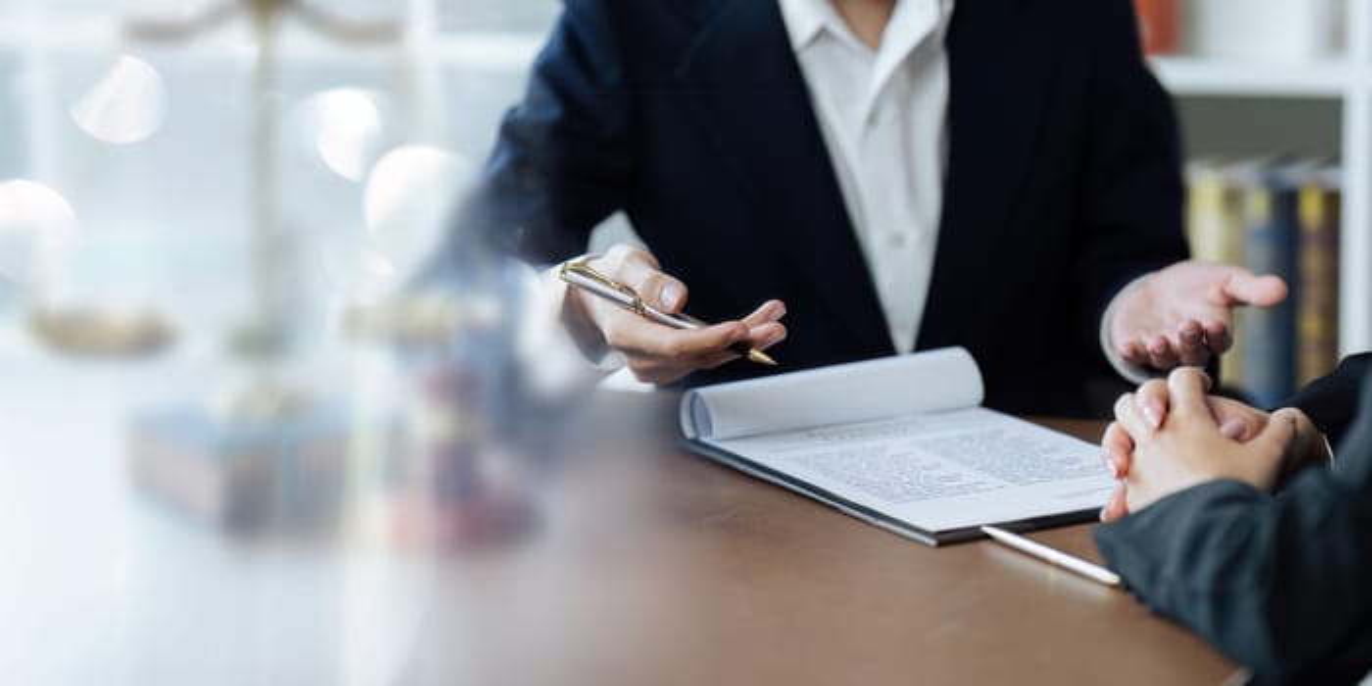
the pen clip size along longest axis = 0.2 feet.
